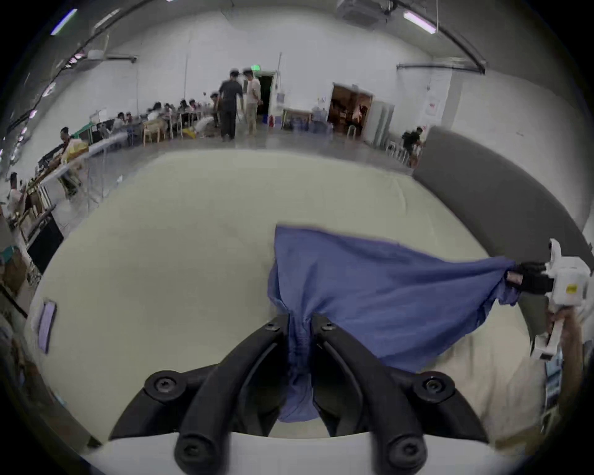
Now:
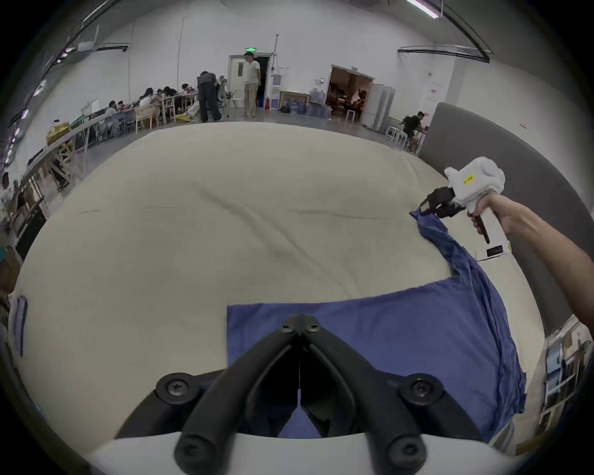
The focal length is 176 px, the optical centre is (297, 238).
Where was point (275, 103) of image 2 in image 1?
[279, 120]
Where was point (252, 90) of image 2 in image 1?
[253, 110]
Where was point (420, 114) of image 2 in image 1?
[419, 129]
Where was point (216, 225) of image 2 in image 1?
[234, 249]
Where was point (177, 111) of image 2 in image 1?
[184, 125]
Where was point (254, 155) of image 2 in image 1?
[259, 190]
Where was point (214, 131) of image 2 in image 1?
[221, 159]
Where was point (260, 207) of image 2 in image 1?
[264, 236]
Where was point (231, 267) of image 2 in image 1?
[246, 277]
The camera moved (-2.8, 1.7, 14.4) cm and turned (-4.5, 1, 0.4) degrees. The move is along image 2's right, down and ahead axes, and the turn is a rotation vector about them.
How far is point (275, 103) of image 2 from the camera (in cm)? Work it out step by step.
Match in image 1: (279, 120)
Lens distortion: too large to triangulate
Estimated depth: about 481.2 cm
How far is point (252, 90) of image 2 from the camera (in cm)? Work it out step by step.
Match in image 1: (253, 110)
Lens distortion: too large to triangulate
Estimated depth: about 313.4 cm
